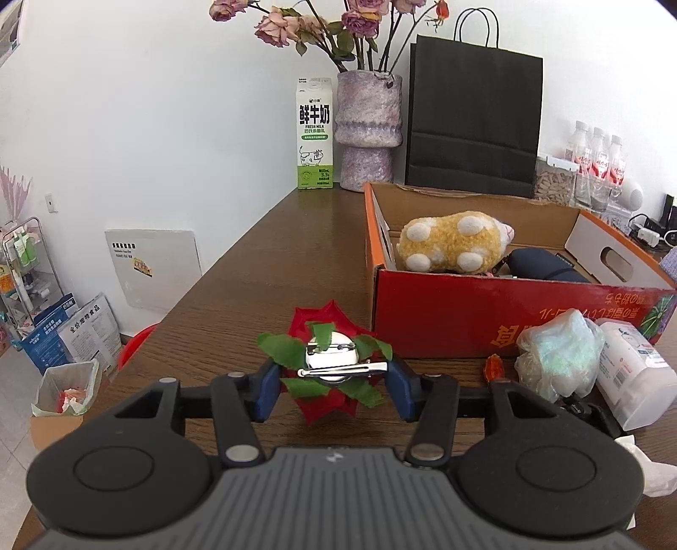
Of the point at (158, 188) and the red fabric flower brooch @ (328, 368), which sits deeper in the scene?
the point at (158, 188)

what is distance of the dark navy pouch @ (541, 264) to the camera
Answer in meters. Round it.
roughly 0.28 meters

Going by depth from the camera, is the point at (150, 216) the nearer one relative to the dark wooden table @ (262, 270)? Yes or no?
no

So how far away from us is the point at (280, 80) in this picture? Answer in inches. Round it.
roughly 24 inches

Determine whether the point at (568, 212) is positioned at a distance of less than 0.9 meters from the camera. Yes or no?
yes

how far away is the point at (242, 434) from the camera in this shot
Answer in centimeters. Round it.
roughly 7 centimeters

